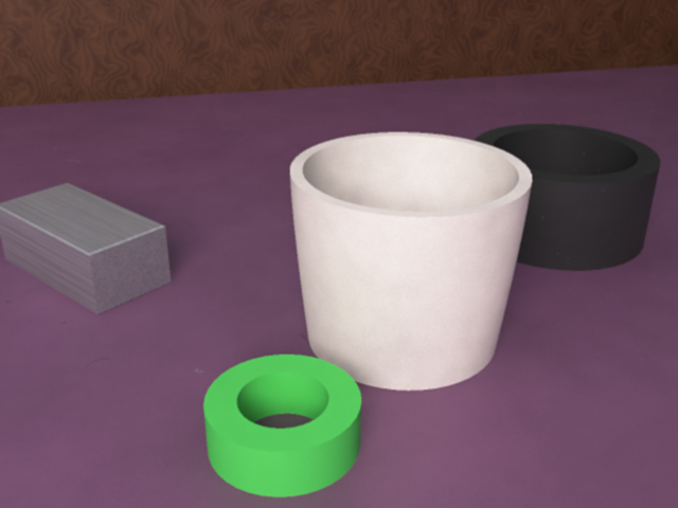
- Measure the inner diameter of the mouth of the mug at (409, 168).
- about 8.5 cm
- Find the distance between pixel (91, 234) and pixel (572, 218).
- about 23.2 cm
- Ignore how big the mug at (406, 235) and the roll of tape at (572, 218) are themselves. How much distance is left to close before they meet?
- about 2.0 cm
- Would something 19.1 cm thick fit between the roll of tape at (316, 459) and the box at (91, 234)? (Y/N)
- N
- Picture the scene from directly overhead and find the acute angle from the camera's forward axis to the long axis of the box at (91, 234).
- about 49°
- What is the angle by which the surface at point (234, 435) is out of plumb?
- about 89°
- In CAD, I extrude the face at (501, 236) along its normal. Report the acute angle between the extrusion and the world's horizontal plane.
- about 4°
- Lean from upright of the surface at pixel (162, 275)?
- about 0°
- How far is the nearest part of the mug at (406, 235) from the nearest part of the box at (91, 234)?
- about 7.5 cm
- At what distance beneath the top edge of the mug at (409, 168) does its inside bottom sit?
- about 7.4 cm
